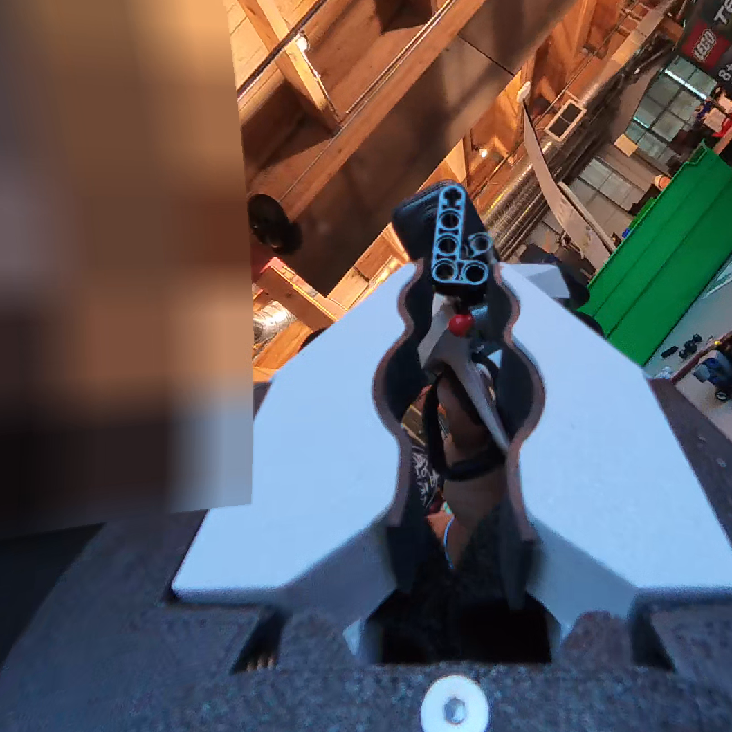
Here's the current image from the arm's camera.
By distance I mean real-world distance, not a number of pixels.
- Euclidean pixel 484,627–pixel 644,266: 53.9 centimetres
- pixel 598,294 range from camera: 56.6 centimetres
- 3D distance between pixel 423,95 and pixel 598,294: 439.8 centimetres
- lens-to-pixel 602,566 distance: 6.3 centimetres
- depth to pixel 152,614: 6.9 centimetres
